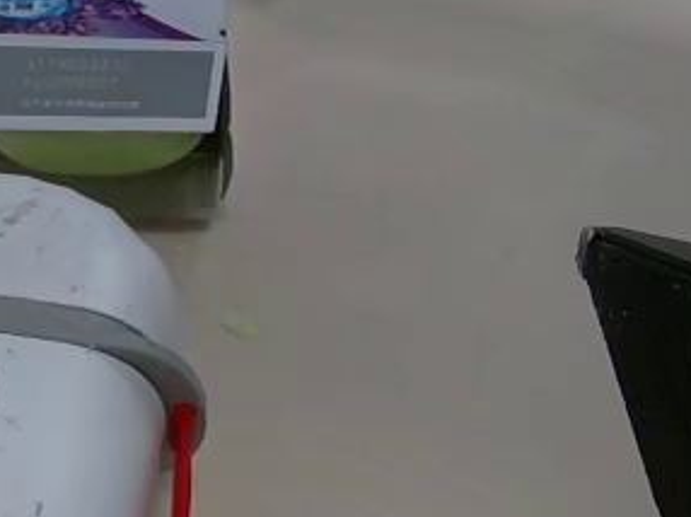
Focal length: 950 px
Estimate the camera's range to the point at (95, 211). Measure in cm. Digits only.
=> 16.2
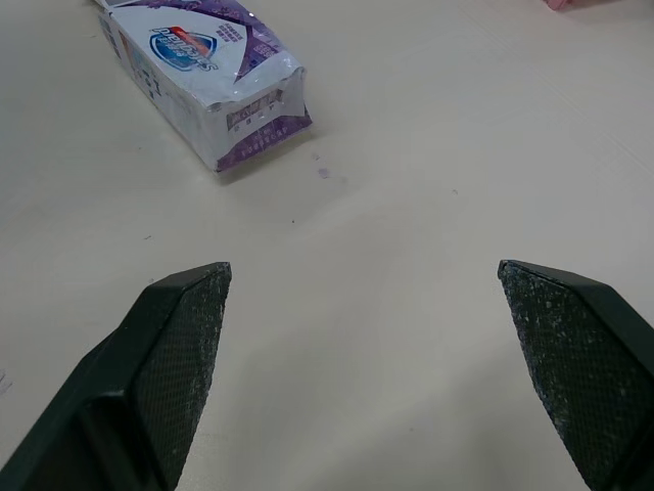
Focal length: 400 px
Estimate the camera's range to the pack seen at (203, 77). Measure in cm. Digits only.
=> 17.0
